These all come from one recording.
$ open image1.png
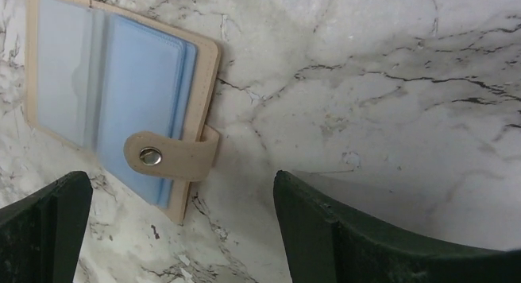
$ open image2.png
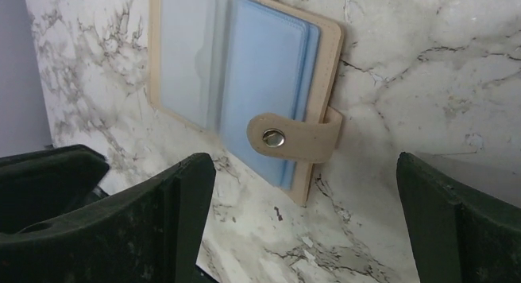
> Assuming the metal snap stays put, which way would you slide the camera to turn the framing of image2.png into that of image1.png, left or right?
Right.
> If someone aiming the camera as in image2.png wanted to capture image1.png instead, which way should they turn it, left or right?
Right.
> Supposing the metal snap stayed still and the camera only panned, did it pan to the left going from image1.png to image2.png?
Yes.
